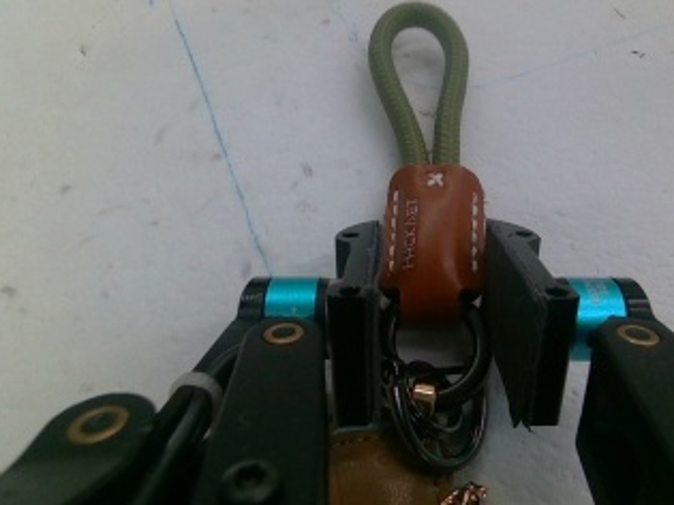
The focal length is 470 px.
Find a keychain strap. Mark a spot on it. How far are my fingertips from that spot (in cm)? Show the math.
Where the fingertips would meet: pixel (431, 287), depth ≈ 11.4 cm
Keychain strap: pixel (431, 242), depth ≈ 9.4 cm
Ahead = object depth - fingertip depth = 9.4 - 11.4 = -2.0 cm
Right of the fingertips ≈ -0.2 cm
Down from the fingertips ≈ -1.0 cm
Total distance = sqrt(ahead^2 + right^2 + down^2) = sqrt((-2.0)^2 + (-0.2)^2 + (-1.0)^2) = 2.2 cm
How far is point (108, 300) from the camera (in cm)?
11.2
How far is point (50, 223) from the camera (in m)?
0.123
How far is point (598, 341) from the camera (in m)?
0.071
